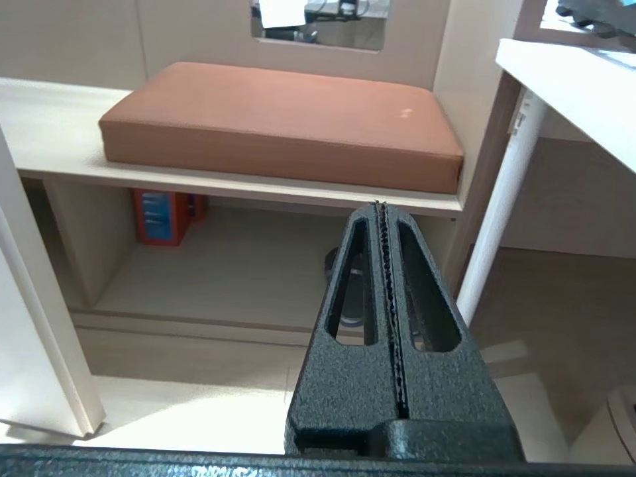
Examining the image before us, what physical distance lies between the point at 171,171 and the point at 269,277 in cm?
41.4

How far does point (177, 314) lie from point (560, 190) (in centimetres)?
118.6

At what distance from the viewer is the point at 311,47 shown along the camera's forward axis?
113.1 centimetres

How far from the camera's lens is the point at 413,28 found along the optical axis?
1.094m

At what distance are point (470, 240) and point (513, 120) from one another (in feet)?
0.798

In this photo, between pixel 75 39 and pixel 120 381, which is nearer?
pixel 120 381

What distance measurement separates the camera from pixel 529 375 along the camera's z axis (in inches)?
40.03

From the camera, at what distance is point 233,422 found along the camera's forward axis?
88.8 centimetres

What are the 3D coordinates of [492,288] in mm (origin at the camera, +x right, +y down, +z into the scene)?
(519, 148, 1256)

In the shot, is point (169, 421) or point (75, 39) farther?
point (75, 39)

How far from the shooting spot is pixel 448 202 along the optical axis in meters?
0.823

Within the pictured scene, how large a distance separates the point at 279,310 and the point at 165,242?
0.387 meters

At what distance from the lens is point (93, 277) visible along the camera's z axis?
1013 mm

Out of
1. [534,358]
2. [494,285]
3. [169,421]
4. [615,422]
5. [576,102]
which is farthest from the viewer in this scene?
[494,285]

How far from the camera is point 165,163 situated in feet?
2.772

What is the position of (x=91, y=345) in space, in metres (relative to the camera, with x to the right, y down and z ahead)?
(-0.518, 0.245, 1.010)

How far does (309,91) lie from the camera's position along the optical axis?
1.029 meters

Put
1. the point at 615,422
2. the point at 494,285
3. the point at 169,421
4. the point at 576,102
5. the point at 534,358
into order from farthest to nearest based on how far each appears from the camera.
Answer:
the point at 494,285, the point at 534,358, the point at 169,421, the point at 615,422, the point at 576,102

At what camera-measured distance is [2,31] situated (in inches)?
45.08

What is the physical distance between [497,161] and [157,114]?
633 millimetres

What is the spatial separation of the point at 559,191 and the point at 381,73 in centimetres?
68.5

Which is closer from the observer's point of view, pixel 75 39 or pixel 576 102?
pixel 576 102

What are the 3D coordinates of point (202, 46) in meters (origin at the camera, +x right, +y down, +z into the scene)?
(-0.300, -0.501, 1.142)
